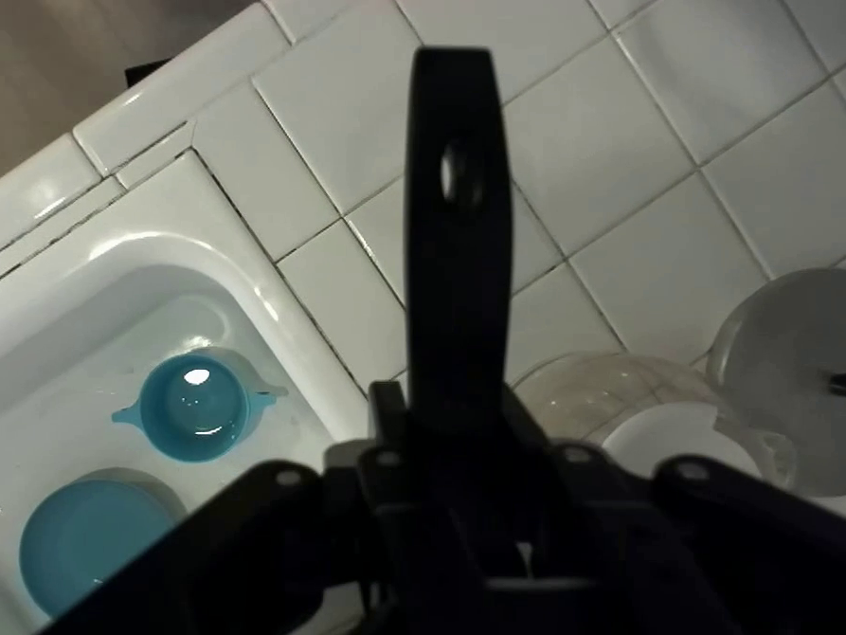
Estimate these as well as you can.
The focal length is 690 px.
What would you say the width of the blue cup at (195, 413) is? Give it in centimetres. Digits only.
10.0

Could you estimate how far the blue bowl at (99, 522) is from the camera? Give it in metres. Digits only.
0.664

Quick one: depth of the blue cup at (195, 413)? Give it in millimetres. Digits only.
644

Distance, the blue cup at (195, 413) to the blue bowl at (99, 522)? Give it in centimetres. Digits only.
14.4

